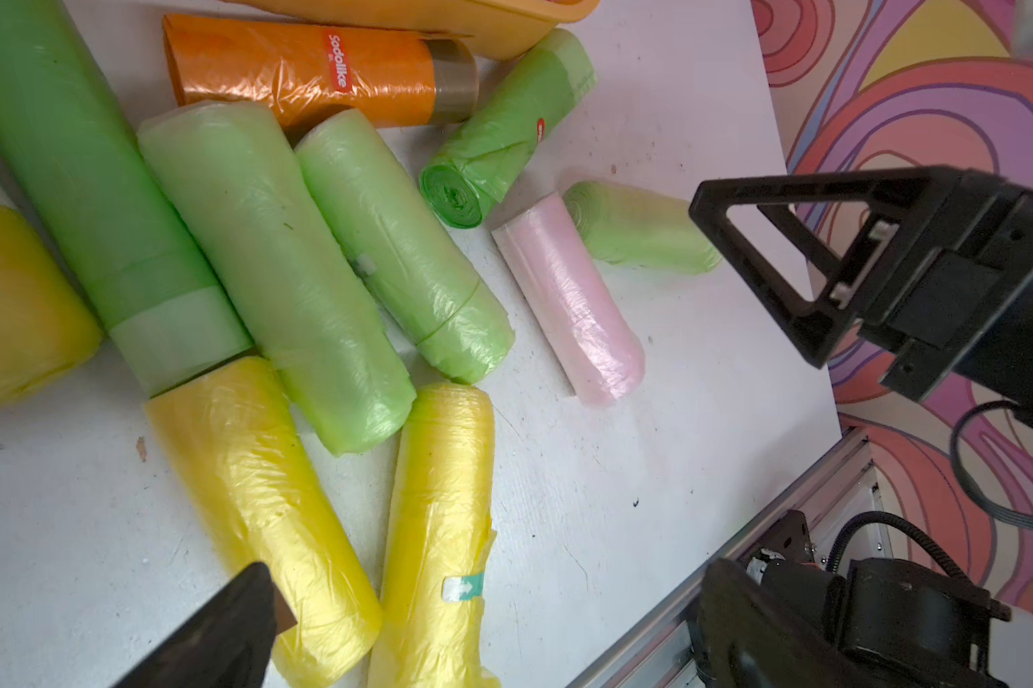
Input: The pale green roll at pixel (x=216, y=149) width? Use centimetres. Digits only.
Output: 4.7
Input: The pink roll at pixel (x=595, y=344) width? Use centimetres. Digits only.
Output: 4.6
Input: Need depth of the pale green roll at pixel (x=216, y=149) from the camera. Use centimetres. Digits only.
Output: 17.0
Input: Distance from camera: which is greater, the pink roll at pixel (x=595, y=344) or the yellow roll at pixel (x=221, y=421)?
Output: pink roll
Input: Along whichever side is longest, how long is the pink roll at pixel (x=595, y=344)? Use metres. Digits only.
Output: 0.125
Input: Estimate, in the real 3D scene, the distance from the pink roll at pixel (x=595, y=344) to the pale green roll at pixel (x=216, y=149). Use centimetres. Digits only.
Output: 21.5
